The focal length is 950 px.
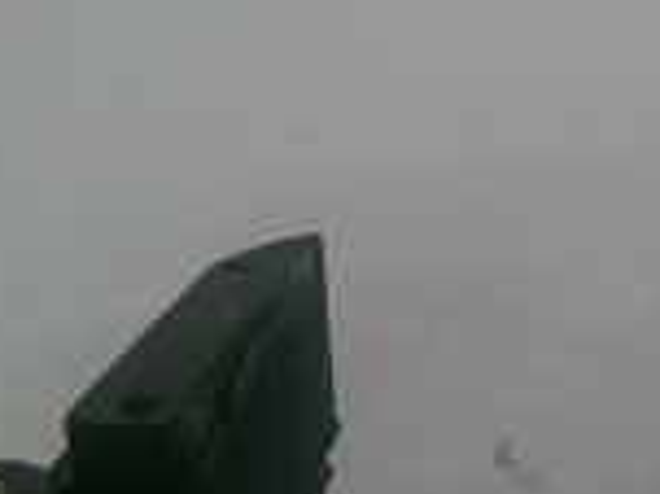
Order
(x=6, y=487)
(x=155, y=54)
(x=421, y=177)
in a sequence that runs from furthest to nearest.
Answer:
(x=155, y=54)
(x=421, y=177)
(x=6, y=487)

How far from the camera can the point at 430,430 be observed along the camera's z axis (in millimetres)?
128

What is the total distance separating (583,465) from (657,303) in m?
0.03

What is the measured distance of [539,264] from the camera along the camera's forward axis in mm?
141

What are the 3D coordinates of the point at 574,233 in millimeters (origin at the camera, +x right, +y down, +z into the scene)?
(38, -2, 144)

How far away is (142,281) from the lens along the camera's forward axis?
0.15 meters

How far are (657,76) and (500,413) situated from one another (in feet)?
0.24

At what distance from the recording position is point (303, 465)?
0.295 feet

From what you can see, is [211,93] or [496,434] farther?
[211,93]

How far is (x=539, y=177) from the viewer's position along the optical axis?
15.1cm

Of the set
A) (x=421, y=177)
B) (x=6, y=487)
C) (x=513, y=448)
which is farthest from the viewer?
(x=421, y=177)

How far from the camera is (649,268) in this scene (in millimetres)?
138

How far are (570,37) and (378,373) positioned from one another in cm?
7.7

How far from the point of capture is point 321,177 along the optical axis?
15.8 cm

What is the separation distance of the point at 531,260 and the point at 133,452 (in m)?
0.09

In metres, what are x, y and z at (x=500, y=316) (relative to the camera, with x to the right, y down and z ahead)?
(0.025, 0.010, 0.137)

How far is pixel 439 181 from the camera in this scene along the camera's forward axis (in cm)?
15.4

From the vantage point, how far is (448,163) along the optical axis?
0.16m

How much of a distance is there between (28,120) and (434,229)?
73mm

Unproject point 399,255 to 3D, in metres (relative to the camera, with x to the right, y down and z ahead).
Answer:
(0.011, 0.001, 0.146)

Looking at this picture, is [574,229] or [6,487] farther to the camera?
[574,229]

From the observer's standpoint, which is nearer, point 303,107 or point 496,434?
point 496,434

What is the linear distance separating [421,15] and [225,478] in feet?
0.41
